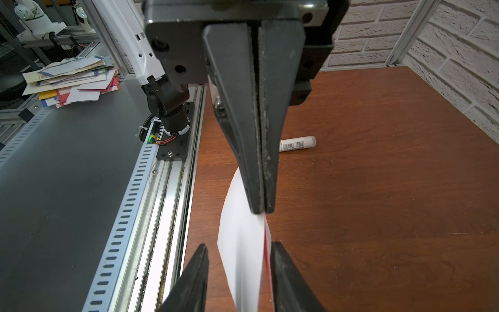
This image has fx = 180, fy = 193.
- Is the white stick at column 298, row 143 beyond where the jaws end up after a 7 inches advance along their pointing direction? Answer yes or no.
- yes
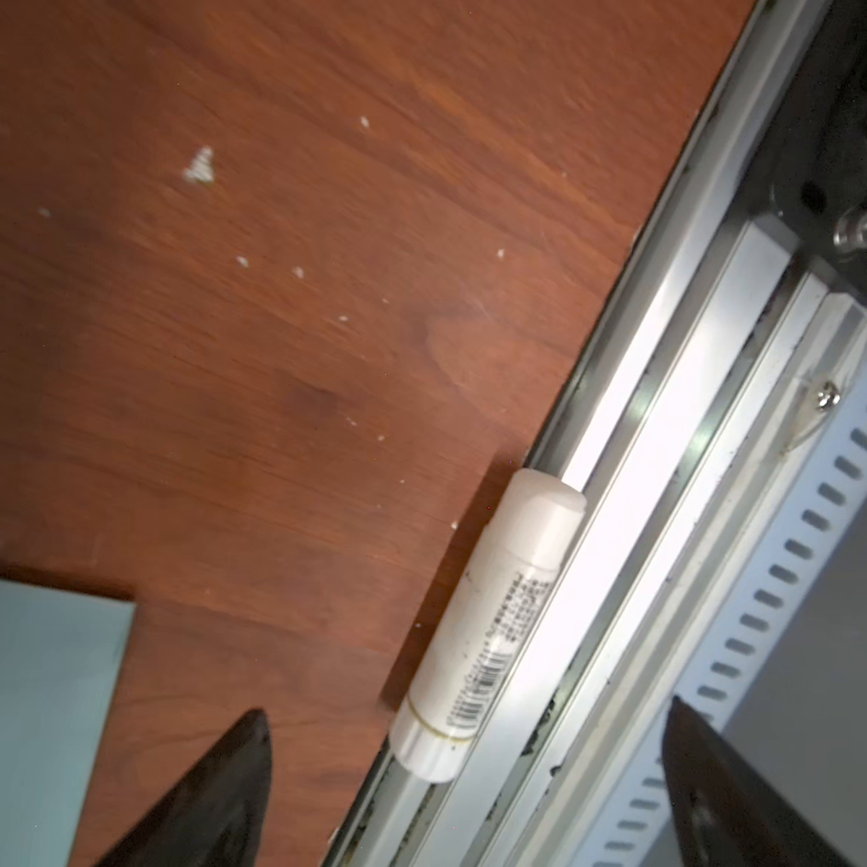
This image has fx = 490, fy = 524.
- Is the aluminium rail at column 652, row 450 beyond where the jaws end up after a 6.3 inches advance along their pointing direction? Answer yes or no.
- no
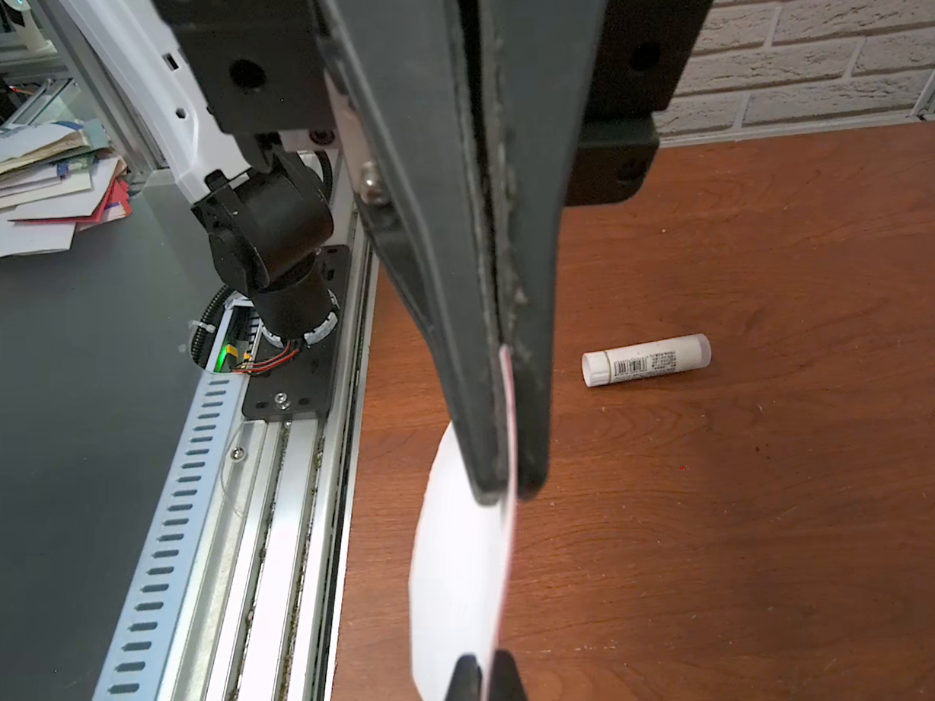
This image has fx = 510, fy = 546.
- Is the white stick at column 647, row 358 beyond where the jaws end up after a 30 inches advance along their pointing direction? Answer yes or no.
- no
